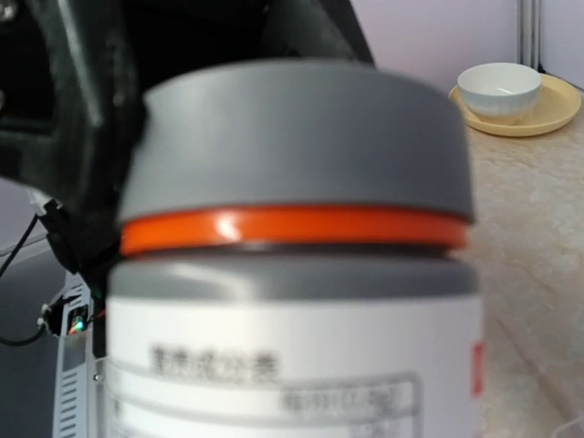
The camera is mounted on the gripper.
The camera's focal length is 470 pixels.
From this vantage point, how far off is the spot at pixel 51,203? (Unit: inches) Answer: 16.9 inches.
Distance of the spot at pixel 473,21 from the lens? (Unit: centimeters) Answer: 74.8 centimeters.
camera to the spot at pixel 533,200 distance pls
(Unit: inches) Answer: 19.9 inches.
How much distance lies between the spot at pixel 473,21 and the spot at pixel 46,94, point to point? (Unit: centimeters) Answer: 81.9 centimeters.
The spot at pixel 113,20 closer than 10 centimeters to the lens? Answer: Yes.
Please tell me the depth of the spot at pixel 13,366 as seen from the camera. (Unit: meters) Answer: 0.484 meters.
